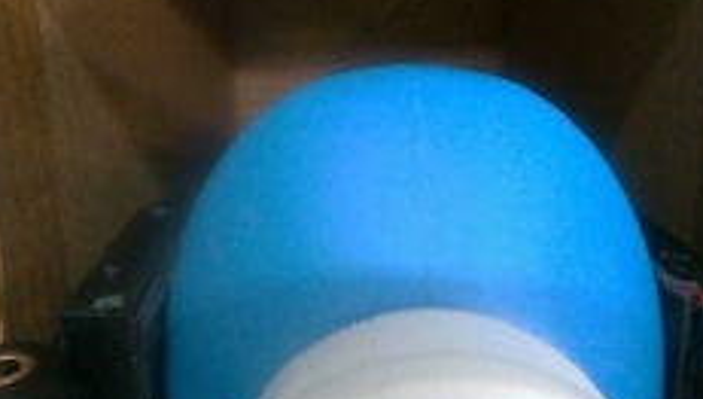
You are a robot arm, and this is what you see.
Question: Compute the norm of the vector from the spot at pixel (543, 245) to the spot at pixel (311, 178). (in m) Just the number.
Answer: 0.026

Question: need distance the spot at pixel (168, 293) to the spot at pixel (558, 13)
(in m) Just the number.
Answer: 0.138

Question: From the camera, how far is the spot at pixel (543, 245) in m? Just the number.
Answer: 0.072

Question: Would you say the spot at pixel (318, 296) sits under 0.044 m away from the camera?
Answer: nope

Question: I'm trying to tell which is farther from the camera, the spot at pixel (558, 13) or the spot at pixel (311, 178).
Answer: spot at pixel (558, 13)

